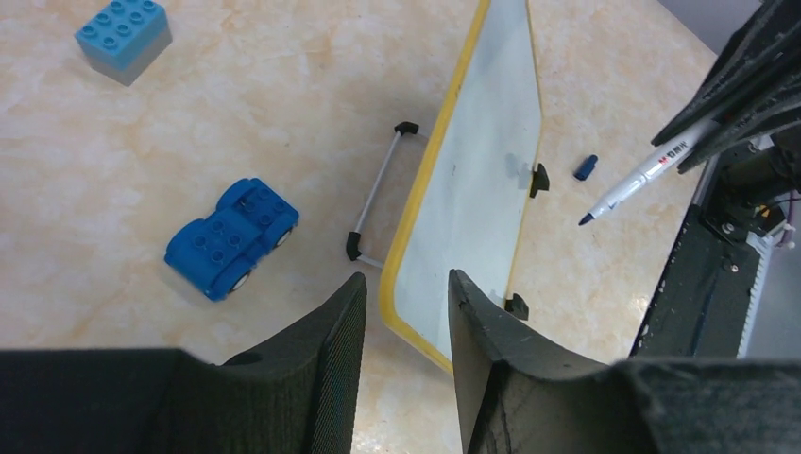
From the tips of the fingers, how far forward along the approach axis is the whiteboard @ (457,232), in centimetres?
7.5 centimetres from the fingertips.

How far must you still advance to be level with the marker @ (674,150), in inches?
2.6 inches along the approach axis.

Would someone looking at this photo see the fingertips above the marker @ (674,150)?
No.

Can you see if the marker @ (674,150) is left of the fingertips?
no

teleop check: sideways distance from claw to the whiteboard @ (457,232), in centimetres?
Estimate: 3.0 centimetres right.

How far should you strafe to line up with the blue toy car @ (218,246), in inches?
It comes to 5.4 inches left.

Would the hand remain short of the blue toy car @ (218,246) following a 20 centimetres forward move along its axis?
no

